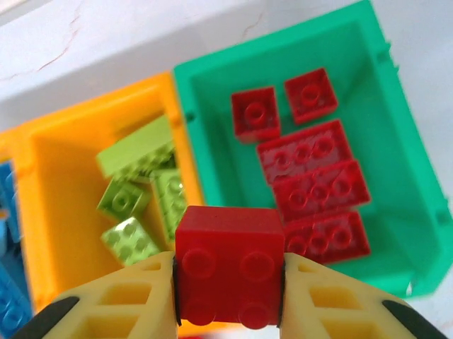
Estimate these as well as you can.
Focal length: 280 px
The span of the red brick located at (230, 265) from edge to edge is 3.0 centimetres.
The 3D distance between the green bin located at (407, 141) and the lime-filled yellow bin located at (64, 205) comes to 22.6 centimetres.
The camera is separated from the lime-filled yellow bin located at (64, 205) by 20.5 centimetres.
